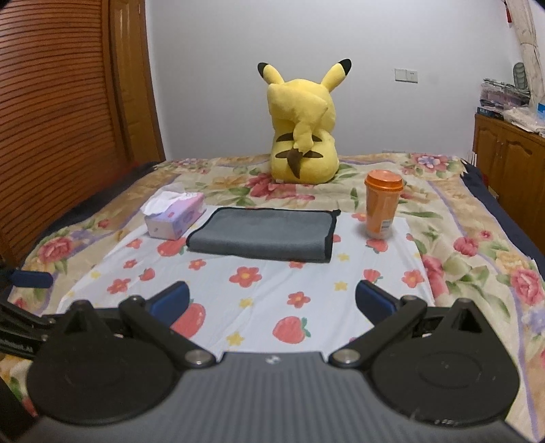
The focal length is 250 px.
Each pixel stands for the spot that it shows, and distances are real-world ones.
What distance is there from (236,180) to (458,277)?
0.800m

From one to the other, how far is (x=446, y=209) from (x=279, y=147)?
57.6 centimetres

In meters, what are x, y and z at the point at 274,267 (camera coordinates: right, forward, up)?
(0.001, 0.460, -0.082)

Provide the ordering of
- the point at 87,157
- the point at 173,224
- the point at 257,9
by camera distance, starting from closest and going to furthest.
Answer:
1. the point at 173,224
2. the point at 87,157
3. the point at 257,9

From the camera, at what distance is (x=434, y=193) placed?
72.5 cm

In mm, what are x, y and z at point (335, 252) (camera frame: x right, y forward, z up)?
(120, 487, -58)

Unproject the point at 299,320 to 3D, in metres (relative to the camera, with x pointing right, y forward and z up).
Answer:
(0.038, 0.351, -0.143)

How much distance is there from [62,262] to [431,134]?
214.3 cm

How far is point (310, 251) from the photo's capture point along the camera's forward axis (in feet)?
1.518

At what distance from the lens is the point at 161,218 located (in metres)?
0.545

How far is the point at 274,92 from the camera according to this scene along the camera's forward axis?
727 mm

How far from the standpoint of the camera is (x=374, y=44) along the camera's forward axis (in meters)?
1.307

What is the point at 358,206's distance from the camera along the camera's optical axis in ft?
2.237

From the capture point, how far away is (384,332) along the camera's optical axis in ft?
0.215

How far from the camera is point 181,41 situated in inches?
59.90

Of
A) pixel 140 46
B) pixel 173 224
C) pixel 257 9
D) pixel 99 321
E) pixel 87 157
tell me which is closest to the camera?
pixel 99 321

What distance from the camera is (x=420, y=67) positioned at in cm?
129.3

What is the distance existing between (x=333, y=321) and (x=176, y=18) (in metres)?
2.261

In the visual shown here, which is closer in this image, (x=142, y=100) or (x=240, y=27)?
(x=240, y=27)

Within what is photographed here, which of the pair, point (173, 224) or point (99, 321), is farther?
point (173, 224)

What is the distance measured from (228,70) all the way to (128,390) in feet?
6.506

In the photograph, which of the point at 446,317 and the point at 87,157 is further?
the point at 87,157

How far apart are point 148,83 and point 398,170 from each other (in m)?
1.979
